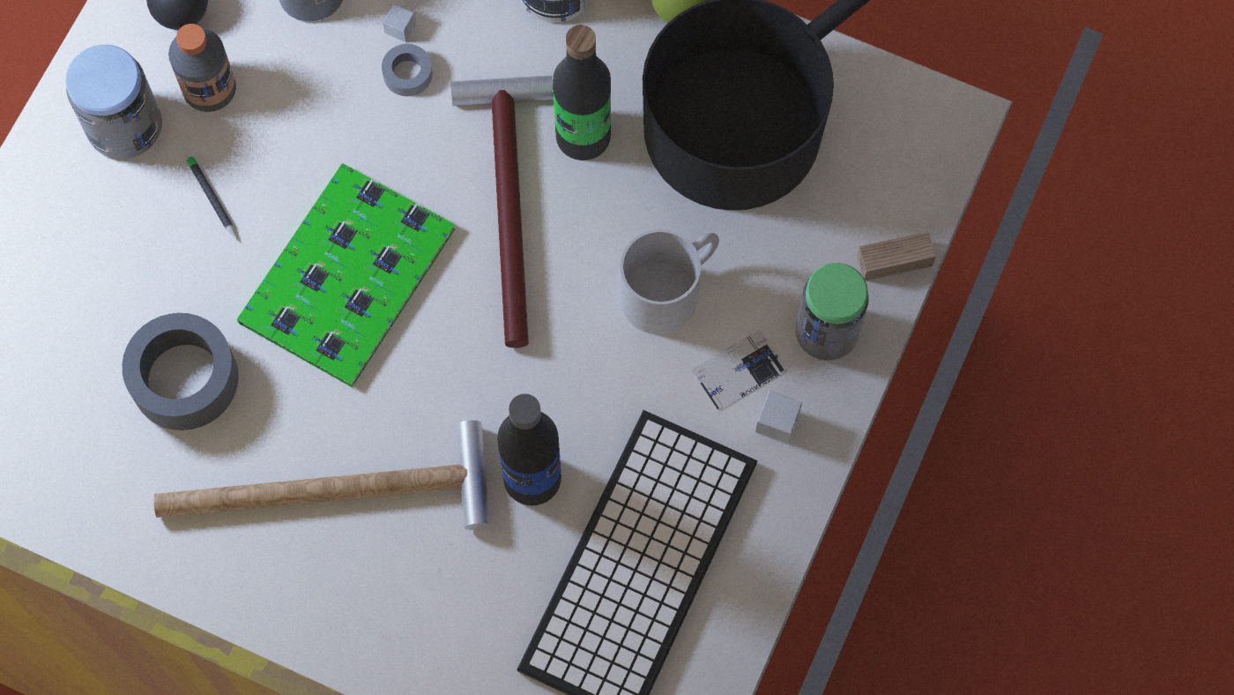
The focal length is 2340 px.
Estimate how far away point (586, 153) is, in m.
2.52
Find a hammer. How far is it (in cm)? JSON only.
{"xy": [507, 184], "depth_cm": 250.2}
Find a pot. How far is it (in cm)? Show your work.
Position in the image: (739, 100)
Opposite edges: (643, 105), (830, 105)
Apparent size = 830 - 643 = 187 px
Physical size ≈ 20.5 cm
Depth = focal length * physical size / apparent size = 2340 * 20.5 / 187 = 256.5 cm
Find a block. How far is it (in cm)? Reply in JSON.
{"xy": [778, 417], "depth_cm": 240.5}
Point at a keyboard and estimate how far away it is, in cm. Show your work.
Position in the image: (638, 563)
Opposite edges: (580, 539), (696, 593)
Apparent size = sqrt((696 - 580)^2 + (593 - 539)^2) = 128 px
Physical size ≈ 13.0 cm
Depth = focal length * physical size / apparent size = 2340 * 13.0 / 128 = 237.7 cm
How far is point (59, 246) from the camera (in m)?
2.50
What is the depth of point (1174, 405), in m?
3.09
